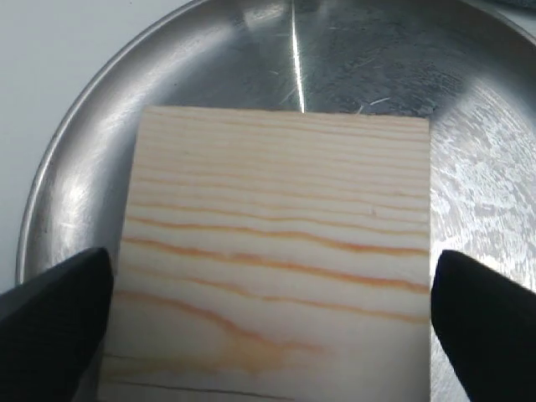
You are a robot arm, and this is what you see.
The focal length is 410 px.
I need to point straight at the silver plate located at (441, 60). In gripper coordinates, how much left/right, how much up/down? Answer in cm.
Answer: The in-plane displacement from the gripper axis to the silver plate located at (441, 60) amounts to 8.3 cm right and 5.9 cm up.
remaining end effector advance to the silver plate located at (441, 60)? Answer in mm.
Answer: The silver plate located at (441, 60) is 105 mm ahead.
